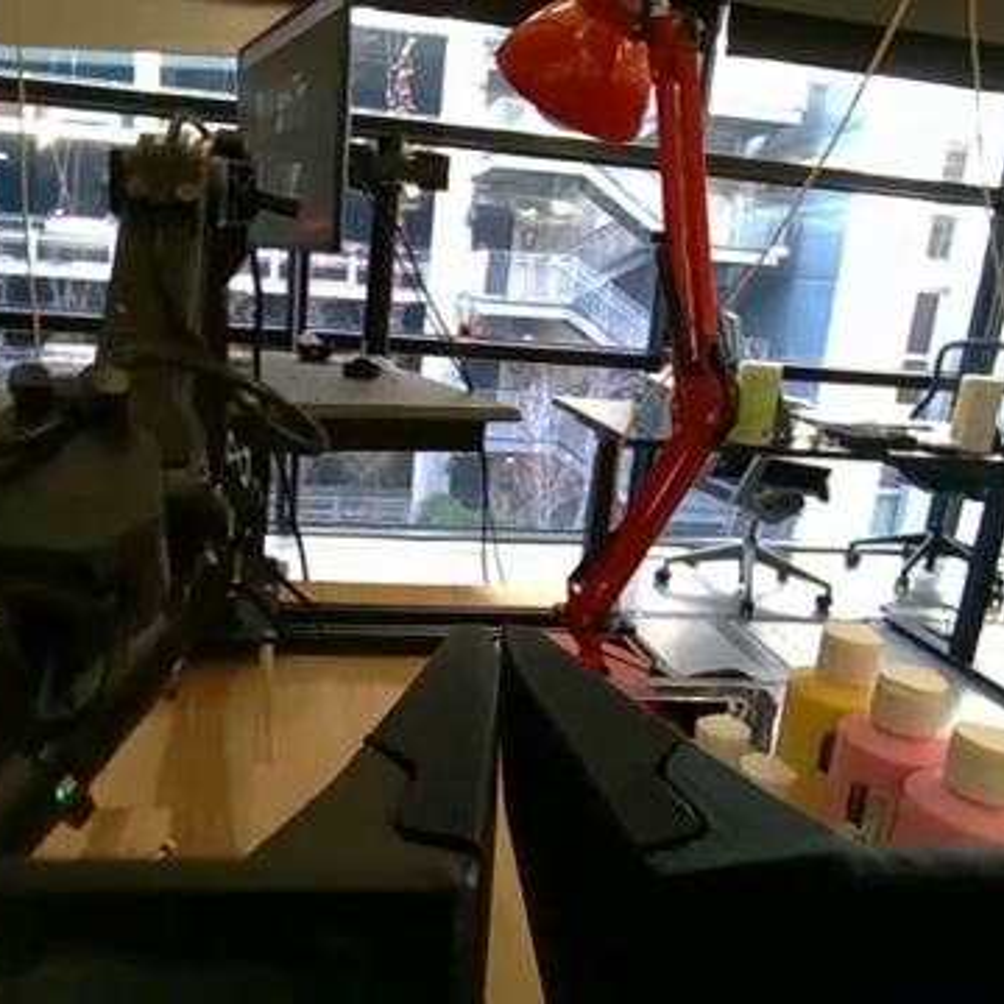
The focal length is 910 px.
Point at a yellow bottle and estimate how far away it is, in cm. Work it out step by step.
Position in the image: (829, 687)
Endpoints: (794, 768), (859, 626)
Size in the image = √((859 − 794)² + (768 − 626)²) = 156 px
Real size ≈ 7.4 cm
Depth = focal length × real size ÷ size in the image = 910 × 7.4 ÷ 156 = 43.2 cm
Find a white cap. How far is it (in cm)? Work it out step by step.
Position in the image: (991, 762)
Endpoints: (979, 802), (997, 729)
Size in the image = √((997 − 979)² + (802 − 729)²) = 75 px
Real size ≈ 2.8 cm
Depth = focal length × real size ÷ size in the image = 910 × 2.8 ÷ 75 = 34.0 cm
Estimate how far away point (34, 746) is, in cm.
28.5
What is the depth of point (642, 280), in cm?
355.5
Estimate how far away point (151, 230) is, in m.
0.429
